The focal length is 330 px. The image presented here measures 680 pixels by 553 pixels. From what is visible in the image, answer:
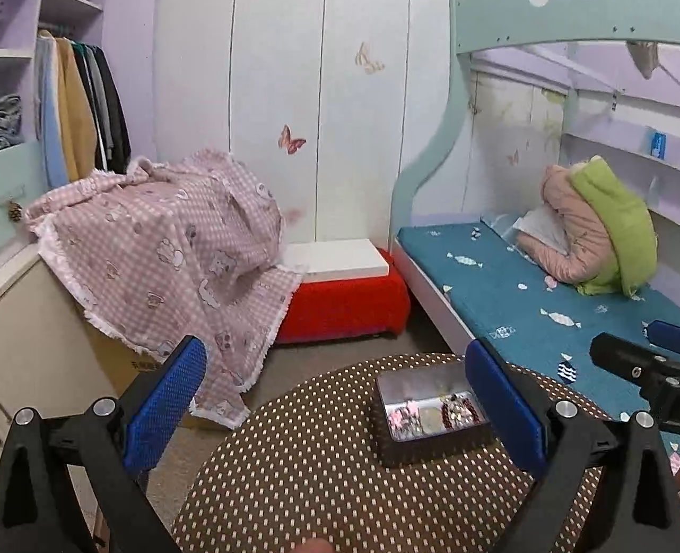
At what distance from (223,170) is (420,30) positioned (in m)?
1.10

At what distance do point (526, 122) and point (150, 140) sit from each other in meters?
1.93

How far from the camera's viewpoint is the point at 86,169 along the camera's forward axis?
2.559ft

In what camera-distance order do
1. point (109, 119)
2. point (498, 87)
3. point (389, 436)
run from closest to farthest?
point (389, 436)
point (109, 119)
point (498, 87)

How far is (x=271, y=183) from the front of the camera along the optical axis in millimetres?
1407

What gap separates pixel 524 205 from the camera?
5.623 feet

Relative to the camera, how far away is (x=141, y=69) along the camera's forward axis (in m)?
0.96

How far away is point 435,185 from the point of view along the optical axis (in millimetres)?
1551

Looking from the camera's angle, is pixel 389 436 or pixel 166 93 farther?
pixel 166 93

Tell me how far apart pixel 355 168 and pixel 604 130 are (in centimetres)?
147.2

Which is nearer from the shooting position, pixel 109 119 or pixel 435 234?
pixel 109 119

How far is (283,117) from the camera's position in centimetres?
126.9

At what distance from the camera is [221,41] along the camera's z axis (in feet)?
3.40

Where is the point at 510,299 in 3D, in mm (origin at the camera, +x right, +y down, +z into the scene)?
(628, 97, 1085)

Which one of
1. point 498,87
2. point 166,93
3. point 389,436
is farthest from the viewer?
point 498,87

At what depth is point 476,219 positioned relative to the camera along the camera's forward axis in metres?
1.70

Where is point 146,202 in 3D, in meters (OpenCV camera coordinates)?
(-0.473, -0.171, 0.677)

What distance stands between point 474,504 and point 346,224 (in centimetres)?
141.4

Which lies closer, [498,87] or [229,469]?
[229,469]

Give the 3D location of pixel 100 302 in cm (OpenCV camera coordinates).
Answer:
(-65.1, 8.7, 71.1)

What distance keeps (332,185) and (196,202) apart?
797mm

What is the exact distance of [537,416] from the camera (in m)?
0.07

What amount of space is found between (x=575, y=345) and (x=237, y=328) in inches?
42.71
